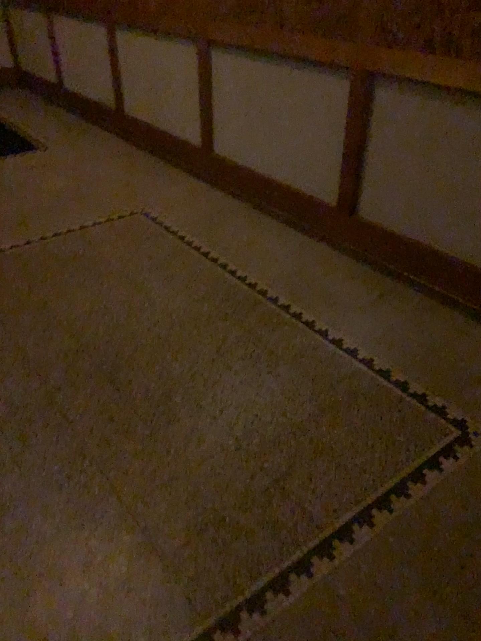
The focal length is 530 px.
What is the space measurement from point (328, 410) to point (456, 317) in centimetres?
82

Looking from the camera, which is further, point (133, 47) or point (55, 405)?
point (133, 47)

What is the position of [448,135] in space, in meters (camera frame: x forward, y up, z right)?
(2.16, 0.72, 0.85)

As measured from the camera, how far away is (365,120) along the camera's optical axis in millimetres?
2469

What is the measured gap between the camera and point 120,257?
277cm

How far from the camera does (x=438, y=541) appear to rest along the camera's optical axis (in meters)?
1.45

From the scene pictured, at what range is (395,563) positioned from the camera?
140 cm

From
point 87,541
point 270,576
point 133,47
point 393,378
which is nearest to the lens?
point 270,576

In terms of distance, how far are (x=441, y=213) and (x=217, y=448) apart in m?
1.41

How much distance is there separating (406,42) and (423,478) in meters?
1.68

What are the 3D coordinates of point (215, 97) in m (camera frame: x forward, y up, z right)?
(3.38, 1.37, -0.15)

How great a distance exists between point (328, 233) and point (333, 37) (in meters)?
0.94

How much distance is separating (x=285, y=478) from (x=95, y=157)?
3.24 m

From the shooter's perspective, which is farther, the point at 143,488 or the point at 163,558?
the point at 143,488

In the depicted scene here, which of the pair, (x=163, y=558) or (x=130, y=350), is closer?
(x=163, y=558)

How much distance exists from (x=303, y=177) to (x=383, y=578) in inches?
84.6

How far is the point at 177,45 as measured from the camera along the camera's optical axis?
11.6 ft

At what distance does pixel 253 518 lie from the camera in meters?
1.51

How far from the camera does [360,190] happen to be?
104 inches

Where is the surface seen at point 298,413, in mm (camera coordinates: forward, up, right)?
(1854, -346, 204)

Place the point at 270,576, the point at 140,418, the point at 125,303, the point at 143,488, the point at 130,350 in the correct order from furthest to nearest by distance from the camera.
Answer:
the point at 125,303 > the point at 130,350 > the point at 140,418 > the point at 143,488 > the point at 270,576

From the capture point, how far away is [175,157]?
3938mm

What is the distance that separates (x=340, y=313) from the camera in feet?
7.70
